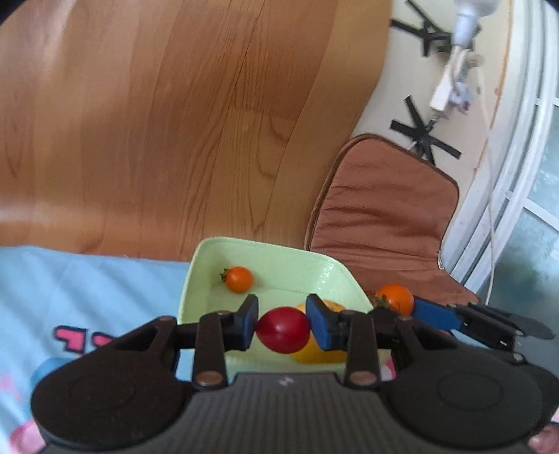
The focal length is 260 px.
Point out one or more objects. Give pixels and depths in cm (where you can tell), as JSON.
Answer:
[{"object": "red tomato", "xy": [284, 330], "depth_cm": 13.1}, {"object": "blue cartoon tablecloth", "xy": [87, 279], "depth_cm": 22.4}, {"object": "light green bowl", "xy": [280, 255], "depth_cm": 31.5}, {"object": "yellow-orange fruit", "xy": [316, 352]}, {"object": "small orange tomato", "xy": [238, 278], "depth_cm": 28.2}, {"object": "wooden board", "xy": [175, 122], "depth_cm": 26.8}]

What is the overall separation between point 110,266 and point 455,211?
0.70 meters

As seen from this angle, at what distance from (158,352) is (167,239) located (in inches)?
11.75

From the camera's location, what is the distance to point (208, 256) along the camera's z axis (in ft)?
0.91

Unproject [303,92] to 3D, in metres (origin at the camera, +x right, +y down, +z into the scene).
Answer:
(0.022, -0.185, 0.290)

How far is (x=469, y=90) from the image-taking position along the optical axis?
0.984 feet

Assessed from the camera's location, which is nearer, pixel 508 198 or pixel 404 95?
pixel 404 95

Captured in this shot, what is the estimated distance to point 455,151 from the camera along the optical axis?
45.9 centimetres

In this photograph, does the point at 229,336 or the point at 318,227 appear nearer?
the point at 229,336

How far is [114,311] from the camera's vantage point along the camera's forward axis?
20.7 cm

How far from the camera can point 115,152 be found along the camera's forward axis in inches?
10.24

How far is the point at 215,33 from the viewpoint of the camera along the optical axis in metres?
0.22

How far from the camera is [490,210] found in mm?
353

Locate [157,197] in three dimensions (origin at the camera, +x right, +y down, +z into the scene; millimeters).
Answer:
(-172, -58, 317)

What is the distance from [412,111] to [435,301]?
327 millimetres

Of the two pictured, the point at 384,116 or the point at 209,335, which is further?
the point at 384,116

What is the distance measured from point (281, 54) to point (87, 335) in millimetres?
358

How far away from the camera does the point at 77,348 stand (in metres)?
0.15
